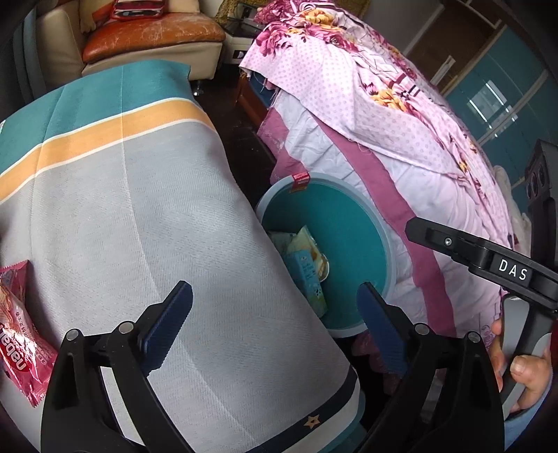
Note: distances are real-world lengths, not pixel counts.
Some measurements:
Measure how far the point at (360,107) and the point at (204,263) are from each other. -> 34.4 cm.
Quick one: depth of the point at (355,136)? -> 35.9 cm.
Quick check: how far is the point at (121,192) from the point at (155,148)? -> 5.7 cm.
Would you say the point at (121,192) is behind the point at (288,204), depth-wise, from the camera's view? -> No.
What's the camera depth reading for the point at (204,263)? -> 15.5 cm.
